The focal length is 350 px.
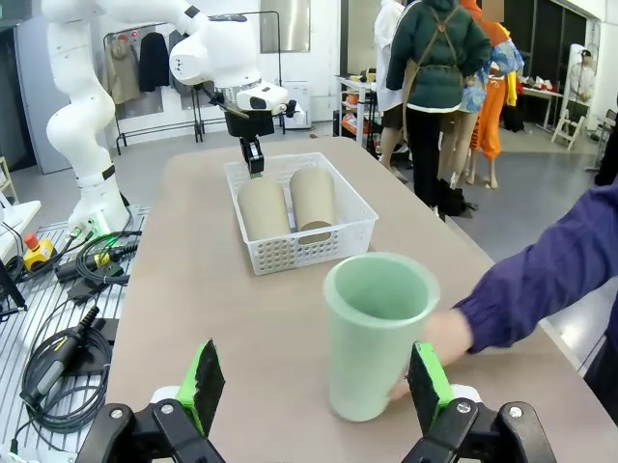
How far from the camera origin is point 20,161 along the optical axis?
3671 mm

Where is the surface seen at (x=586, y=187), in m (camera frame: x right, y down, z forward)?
(2.921, -0.599, 2.866)

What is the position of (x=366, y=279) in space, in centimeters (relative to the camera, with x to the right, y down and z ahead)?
(4.9, 3.0, 30.1)

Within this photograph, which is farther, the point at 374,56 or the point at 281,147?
the point at 374,56

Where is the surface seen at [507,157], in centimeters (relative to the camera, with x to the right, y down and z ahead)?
(217.2, -95.3, 337.7)

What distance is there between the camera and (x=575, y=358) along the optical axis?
1.299 meters

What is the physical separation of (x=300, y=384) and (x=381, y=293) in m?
0.160

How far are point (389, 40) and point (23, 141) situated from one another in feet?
16.235

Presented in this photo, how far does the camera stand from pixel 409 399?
0.360m

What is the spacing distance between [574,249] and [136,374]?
0.538m

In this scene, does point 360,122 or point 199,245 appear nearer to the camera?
point 199,245

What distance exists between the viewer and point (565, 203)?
255.1 centimetres

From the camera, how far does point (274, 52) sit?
351.5cm

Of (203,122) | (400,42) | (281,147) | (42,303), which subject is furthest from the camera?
(203,122)

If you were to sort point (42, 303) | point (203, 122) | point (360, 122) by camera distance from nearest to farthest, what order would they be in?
point (42, 303) < point (360, 122) < point (203, 122)

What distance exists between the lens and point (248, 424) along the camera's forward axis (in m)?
0.338

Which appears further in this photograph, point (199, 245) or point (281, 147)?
point (281, 147)

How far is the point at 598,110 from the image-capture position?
383.0cm

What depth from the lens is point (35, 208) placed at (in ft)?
3.139

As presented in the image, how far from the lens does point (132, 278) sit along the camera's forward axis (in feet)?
1.766

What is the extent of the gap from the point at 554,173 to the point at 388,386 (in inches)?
154.49

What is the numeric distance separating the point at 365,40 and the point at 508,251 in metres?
3.167

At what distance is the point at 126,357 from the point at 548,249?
1.753 ft
